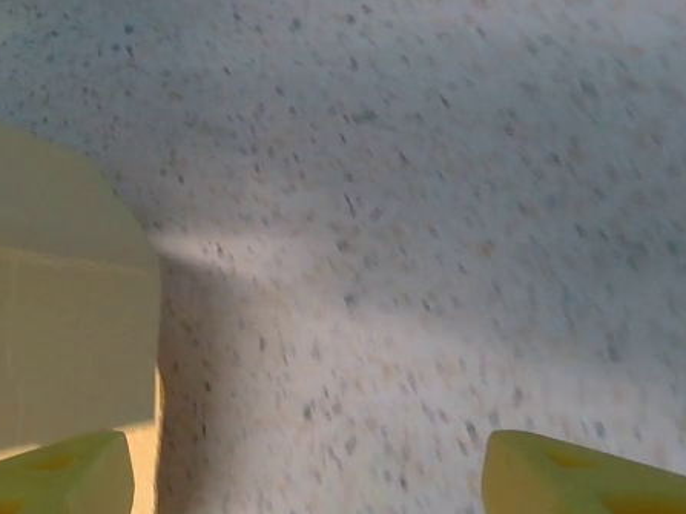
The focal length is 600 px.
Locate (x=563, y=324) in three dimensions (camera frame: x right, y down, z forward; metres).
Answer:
(0.061, 0.019, 0.173)

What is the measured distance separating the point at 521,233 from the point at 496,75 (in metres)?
0.052

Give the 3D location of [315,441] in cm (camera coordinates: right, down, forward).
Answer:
(-0.9, 5.5, 18.2)

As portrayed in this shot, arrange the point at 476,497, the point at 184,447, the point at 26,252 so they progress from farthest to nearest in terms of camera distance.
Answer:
the point at 184,447, the point at 476,497, the point at 26,252

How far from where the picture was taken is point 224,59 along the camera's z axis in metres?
0.219

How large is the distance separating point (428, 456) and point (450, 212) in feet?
0.236

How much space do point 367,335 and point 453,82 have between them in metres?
0.086

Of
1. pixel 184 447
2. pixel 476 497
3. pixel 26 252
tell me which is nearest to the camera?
pixel 26 252

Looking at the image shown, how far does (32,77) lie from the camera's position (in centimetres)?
24.1

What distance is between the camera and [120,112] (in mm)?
226

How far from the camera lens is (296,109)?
0.679ft

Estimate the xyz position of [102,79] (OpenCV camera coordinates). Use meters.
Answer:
(-0.097, -0.071, 0.231)

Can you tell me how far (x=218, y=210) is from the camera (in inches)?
8.12

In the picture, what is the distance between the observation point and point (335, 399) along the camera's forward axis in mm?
183

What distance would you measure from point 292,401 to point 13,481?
0.118 meters

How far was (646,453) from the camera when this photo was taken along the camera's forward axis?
162 mm

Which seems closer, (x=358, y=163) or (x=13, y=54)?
(x=358, y=163)

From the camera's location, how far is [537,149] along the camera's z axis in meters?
0.184

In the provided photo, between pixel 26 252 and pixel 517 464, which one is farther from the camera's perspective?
pixel 26 252

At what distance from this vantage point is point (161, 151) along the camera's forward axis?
217 millimetres

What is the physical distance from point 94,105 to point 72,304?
0.136 metres

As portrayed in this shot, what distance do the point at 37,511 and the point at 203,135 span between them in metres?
0.167

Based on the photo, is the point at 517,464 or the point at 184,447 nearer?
the point at 517,464
